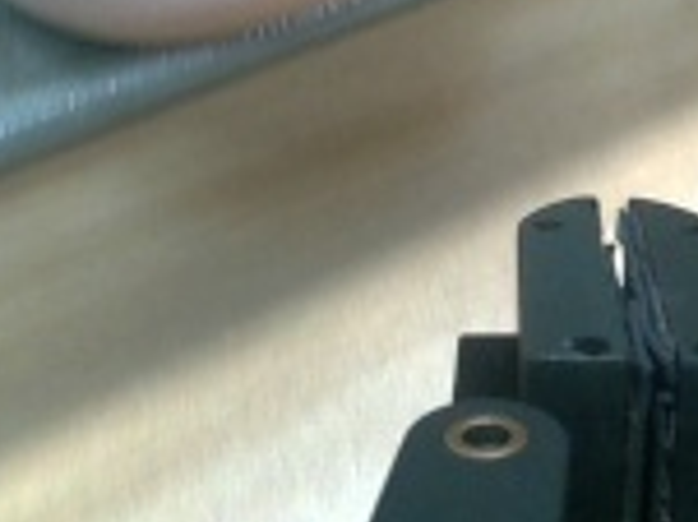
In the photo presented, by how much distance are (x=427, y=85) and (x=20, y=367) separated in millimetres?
76

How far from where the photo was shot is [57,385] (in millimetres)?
146

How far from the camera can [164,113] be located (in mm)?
171

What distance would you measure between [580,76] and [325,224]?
5.2 cm

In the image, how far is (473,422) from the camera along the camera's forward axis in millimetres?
74

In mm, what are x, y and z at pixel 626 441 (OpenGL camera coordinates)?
(22, -14, -76)

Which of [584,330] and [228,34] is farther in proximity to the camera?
[228,34]

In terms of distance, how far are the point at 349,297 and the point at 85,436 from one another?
0.040 m

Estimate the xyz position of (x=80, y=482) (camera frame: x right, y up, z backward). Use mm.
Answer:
(-34, -29, -138)

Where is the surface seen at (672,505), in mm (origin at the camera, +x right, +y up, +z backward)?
(26, -20, -76)

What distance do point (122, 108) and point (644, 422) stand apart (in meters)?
0.114

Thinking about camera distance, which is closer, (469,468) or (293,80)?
(469,468)

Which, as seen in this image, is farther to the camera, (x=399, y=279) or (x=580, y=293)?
(x=399, y=279)

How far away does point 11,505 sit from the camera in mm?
137

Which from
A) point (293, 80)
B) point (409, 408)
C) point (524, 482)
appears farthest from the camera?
point (293, 80)

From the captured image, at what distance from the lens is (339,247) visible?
15.5cm

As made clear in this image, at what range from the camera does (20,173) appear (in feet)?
0.546

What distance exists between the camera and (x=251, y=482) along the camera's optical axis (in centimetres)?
13.6

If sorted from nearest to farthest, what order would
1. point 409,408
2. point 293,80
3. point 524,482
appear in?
point 524,482, point 409,408, point 293,80

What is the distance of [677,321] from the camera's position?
0.260ft

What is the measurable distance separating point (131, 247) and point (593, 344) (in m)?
0.095

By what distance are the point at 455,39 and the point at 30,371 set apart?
0.087m

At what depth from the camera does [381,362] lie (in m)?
0.144
